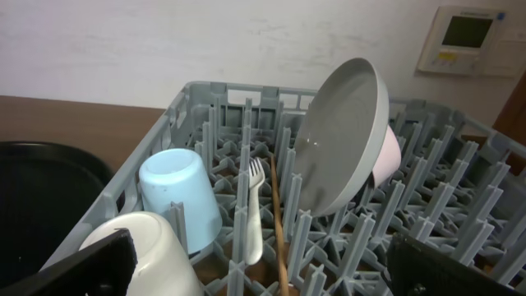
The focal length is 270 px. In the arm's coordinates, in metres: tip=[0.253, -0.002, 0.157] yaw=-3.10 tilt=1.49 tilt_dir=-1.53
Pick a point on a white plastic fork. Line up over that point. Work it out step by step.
White plastic fork: pixel (255, 214)
Where the gripper would land: below the image
Gap right in the image ≈ 0.004 m
Gap up in the image ≈ 0.166 m
Image right, in the arm's axes = (cos(yaw), sin(yaw)) = (cos(-3.10), sin(-3.10)) = (-0.999, -0.042)
Image up, in the arm's axes = (-sin(yaw), cos(yaw)) = (0.042, -0.999)
Move = gap right * image right + gap up * image up = 0.004 * (-0.999, -0.042) + 0.166 * (0.042, -0.999) = (0.003, -0.166) m
Target = tip + move = (0.253, -0.002) + (0.003, -0.166) = (0.256, -0.168) m
Length of the move = sqrt(0.003^2 + (-0.166)^2) = 0.166 m
Lined up before the move (within 0.02 m)? 0.166 >= 0.02, so no
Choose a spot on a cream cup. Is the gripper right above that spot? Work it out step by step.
Cream cup: pixel (156, 247)
Where the gripper would land: below the image
Gap right in the image ≈ -0.058 m
Gap up in the image ≈ 0.044 m
Image right, in the arm's axes = (cos(yaw), sin(yaw)) = (cos(-3.10), sin(-3.10)) = (-0.999, -0.042)
Image up, in the arm's axes = (-sin(yaw), cos(yaw)) = (0.042, -0.999)
Move = gap right * image right + gap up * image up = -0.058 * (-0.999, -0.042) + 0.044 * (0.042, -0.999) = (0.060, -0.042) m
Target = tip + move = (0.253, -0.002) + (0.060, -0.042) = (0.313, -0.044) m
Length of the move = sqrt(0.060^2 + (-0.042)^2) = 0.073 m
Lined up (within 0.02 m)? 0.073 >= 0.02, so no
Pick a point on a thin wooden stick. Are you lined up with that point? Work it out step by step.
Thin wooden stick: pixel (275, 205)
Where the gripper would land: below the image
Gap right in the image ≈ 0.030 m
Gap up in the image ≈ 0.194 m
Image right, in the arm's axes = (cos(yaw), sin(yaw)) = (cos(-3.10), sin(-3.10)) = (-0.999, -0.042)
Image up, in the arm's axes = (-sin(yaw), cos(yaw)) = (0.042, -0.999)
Move = gap right * image right + gap up * image up = 0.030 * (-0.999, -0.042) + 0.194 * (0.042, -0.999) = (-0.022, -0.195) m
Target = tip + move = (0.253, -0.002) + (-0.022, -0.195) = (0.231, -0.197) m
Length of the move = sqrt((-0.022)^2 + (-0.195)^2) = 0.196 m
Lined up (within 0.02 m)? 0.196 >= 0.02, so no
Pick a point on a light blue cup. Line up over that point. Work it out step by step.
Light blue cup: pixel (177, 193)
Where the gripper would land: below the image
Gap right in the image ≈ -0.067 m
Gap up in the image ≈ 0.116 m
Image right, in the arm's axes = (cos(yaw), sin(yaw)) = (cos(-3.10), sin(-3.10)) = (-0.999, -0.042)
Image up, in the arm's axes = (-sin(yaw), cos(yaw)) = (0.042, -0.999)
Move = gap right * image right + gap up * image up = -0.067 * (-0.999, -0.042) + 0.116 * (0.042, -0.999) = (0.072, -0.113) m
Target = tip + move = (0.253, -0.002) + (0.072, -0.113) = (0.325, -0.115) m
Length of the move = sqrt(0.072^2 + (-0.113)^2) = 0.134 m
Lined up before the move (within 0.02 m)? 0.134 >= 0.02, so no
